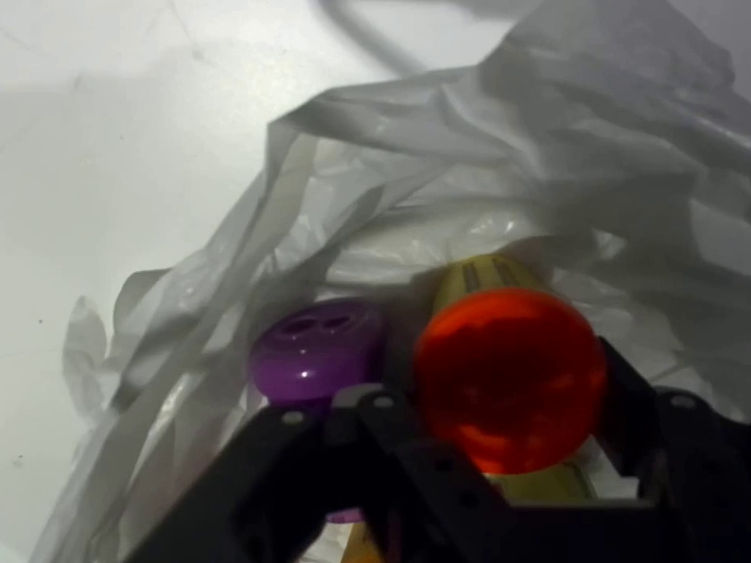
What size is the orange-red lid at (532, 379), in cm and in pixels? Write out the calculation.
Real size ≈ 4.6 cm
Edge pixels: (417, 385), (605, 376)
Size in the image = √((605 - 417)² + (385 - 376)²) = 188 px
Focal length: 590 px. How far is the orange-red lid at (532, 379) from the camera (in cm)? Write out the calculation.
Depth = focal length × real size / size in the image = 590 × 4.6 / 188 = 14.4 cm
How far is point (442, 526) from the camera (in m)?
0.082
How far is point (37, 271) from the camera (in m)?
0.213
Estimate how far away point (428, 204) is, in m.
0.180
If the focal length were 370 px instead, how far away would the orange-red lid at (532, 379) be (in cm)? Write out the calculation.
Depth = focal length × real size / size in the image = 370 × 4.6 / 188 = 9.1 cm
